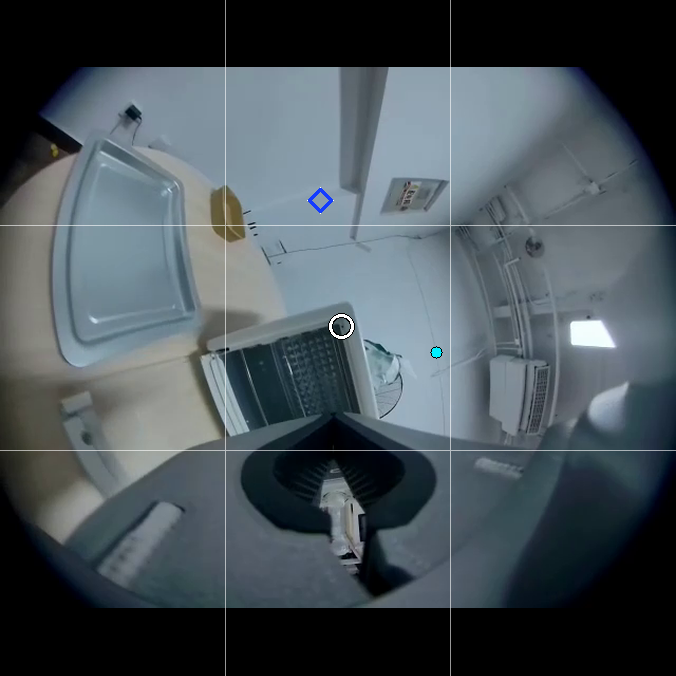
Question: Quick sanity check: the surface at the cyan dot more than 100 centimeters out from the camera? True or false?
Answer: True.

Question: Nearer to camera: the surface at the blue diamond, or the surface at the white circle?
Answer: The surface at the white circle.

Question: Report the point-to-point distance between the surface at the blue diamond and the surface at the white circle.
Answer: About 137 centimeters.

